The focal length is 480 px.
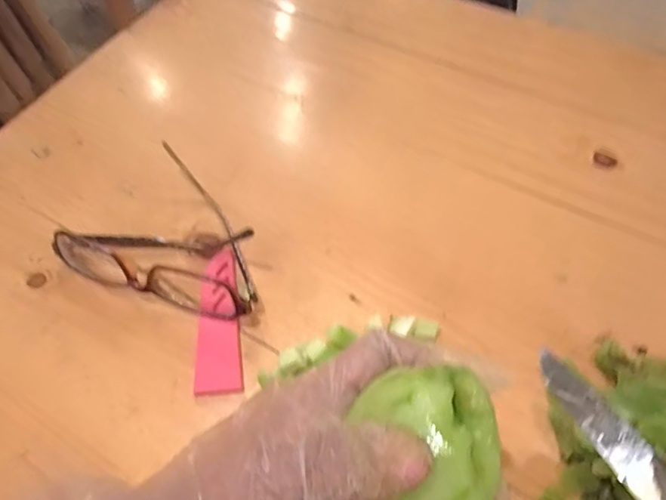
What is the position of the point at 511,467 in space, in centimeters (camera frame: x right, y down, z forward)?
(8.8, 10.8, 23.6)

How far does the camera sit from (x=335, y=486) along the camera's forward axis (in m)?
0.127

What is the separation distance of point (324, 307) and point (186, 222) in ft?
0.365

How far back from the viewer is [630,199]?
316mm

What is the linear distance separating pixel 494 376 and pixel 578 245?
4.20 inches

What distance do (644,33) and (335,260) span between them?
6.304 ft

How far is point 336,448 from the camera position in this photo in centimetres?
13.3

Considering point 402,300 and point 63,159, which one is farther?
point 63,159

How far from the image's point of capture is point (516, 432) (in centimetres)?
24.4

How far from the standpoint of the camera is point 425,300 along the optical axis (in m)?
0.287

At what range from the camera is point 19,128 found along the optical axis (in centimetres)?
35.6

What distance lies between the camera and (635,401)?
0.246 m

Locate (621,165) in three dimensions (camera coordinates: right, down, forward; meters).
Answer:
(0.200, -0.059, 0.330)

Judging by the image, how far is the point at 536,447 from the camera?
0.240m

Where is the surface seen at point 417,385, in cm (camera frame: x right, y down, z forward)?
(2.7, 4.3, 15.2)

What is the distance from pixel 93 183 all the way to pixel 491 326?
11.04 inches

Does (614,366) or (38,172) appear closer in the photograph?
(614,366)

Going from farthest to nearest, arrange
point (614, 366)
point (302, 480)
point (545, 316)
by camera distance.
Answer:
point (545, 316)
point (614, 366)
point (302, 480)

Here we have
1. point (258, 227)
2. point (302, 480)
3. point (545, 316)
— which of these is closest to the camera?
point (302, 480)

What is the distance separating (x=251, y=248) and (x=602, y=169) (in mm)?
247

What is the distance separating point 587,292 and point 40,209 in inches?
14.04

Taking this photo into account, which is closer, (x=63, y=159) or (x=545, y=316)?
(x=545, y=316)

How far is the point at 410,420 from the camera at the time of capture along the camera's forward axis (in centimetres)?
14.3
